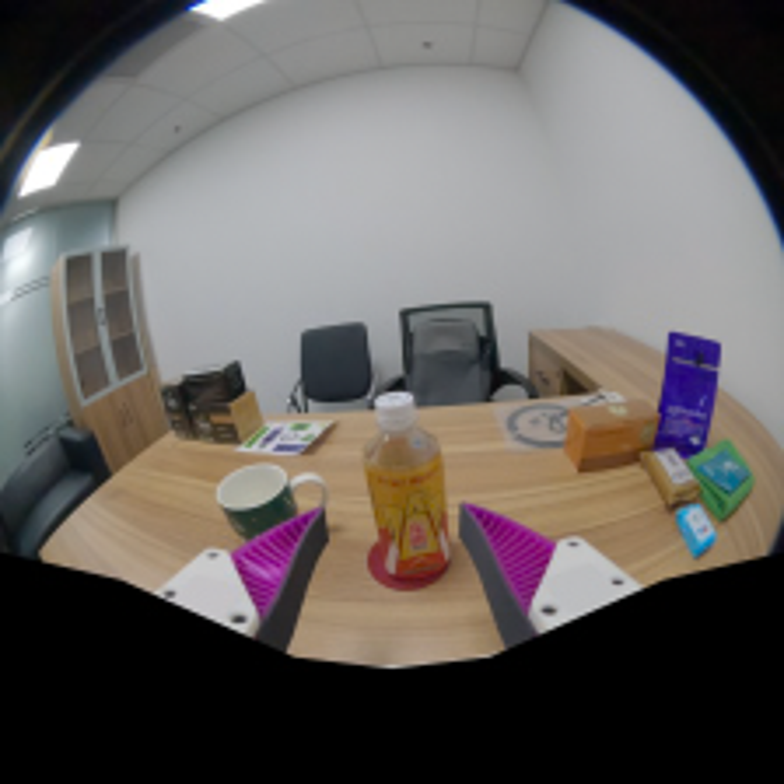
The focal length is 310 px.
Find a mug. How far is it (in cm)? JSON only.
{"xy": [271, 505], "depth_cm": 27.8}
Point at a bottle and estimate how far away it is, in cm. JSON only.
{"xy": [404, 467], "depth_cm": 21.9}
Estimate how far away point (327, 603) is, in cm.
24.6
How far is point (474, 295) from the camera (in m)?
1.620
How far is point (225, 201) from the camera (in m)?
1.519
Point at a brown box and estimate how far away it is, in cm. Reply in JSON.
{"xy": [614, 435], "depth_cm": 34.8}
